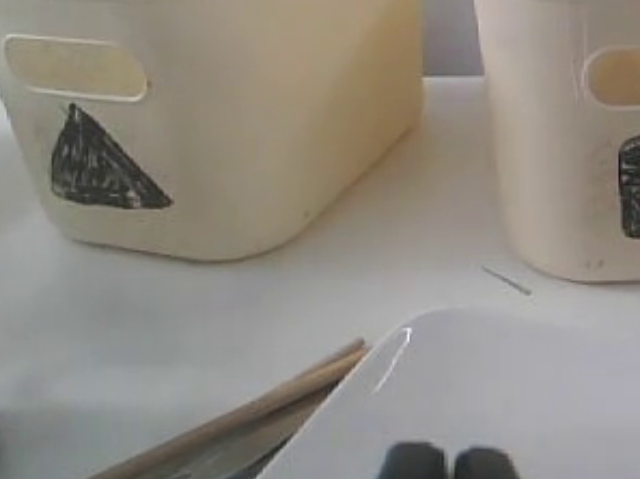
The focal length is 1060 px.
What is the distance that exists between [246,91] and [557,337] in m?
0.18

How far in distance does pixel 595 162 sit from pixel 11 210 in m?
0.36

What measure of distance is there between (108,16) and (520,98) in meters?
0.17

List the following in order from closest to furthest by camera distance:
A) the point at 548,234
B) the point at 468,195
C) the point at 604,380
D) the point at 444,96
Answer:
the point at 604,380
the point at 548,234
the point at 468,195
the point at 444,96

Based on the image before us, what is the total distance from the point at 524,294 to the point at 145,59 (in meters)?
0.19

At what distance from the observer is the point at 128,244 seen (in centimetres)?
55.7

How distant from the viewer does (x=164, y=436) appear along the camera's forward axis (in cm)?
42.1

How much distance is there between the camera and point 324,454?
14.54 inches

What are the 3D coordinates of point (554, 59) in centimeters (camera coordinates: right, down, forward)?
(8.9, -6.9, 39.8)

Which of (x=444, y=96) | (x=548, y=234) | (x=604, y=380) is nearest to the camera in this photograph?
(x=604, y=380)

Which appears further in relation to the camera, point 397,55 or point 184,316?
point 397,55

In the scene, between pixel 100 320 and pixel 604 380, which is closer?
pixel 604 380

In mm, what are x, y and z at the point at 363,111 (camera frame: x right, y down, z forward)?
(23, -69, 574)

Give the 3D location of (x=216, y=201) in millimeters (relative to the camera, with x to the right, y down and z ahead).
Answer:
(-48, -18, 509)

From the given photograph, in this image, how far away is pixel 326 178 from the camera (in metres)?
0.56

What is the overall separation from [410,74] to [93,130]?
19.5cm

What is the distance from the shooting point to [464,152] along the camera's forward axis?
61.2cm

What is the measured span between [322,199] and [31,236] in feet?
0.54

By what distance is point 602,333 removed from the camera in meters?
0.41

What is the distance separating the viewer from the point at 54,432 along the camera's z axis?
0.44 meters

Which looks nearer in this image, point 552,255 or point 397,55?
point 552,255

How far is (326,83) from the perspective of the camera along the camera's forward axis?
0.53 meters

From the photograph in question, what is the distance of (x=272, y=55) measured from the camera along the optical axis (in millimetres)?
478
